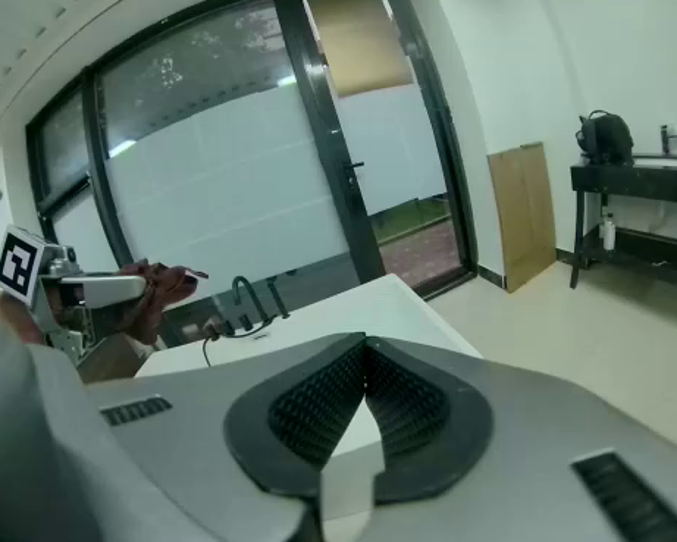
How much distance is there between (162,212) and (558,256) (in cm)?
296.1

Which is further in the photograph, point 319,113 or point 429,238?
point 429,238

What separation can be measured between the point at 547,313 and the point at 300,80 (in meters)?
2.102

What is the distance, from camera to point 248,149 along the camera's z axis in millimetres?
1208

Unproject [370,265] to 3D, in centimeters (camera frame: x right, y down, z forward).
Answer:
(22.1, -3.7, 152.8)

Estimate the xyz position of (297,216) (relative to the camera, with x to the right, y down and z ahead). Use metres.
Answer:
(-0.268, -0.340, 1.390)

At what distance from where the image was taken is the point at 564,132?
0.824 metres

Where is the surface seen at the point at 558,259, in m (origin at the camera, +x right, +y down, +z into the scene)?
(1.757, -0.012, 1.299)

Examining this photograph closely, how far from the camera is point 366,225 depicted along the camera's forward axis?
4.656ft

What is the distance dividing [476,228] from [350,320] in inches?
46.45

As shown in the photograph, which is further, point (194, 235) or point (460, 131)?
point (194, 235)

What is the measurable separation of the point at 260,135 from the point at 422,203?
1163 millimetres

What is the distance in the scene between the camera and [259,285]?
153.0 cm

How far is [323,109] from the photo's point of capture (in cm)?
111.2

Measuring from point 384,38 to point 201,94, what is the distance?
126.0 cm

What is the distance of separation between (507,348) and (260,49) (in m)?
2.351

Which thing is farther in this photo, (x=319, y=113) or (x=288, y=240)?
(x=288, y=240)

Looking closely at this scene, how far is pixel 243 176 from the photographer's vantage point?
1.267 metres

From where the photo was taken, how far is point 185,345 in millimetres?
1050

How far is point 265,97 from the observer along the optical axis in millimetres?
1097

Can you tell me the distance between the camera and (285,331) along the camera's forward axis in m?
1.061
